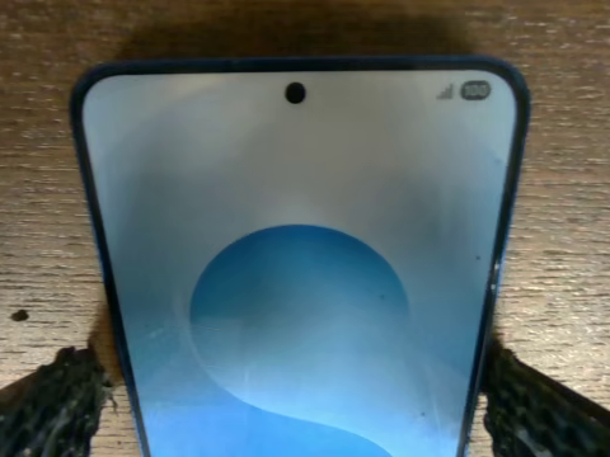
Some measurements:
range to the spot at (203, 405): 91 mm
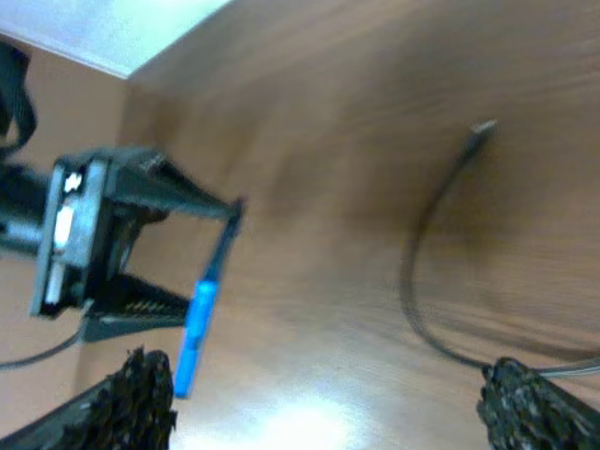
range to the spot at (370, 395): 307 mm
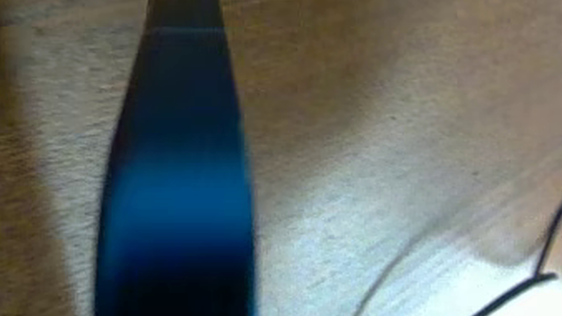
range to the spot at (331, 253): 224 mm
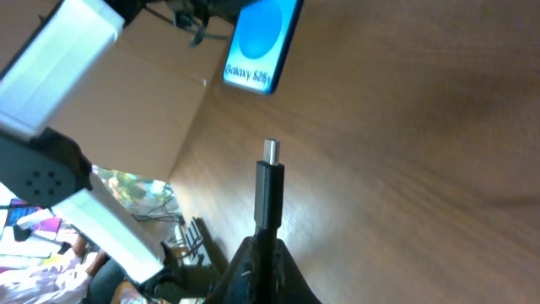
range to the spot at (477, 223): 269 mm
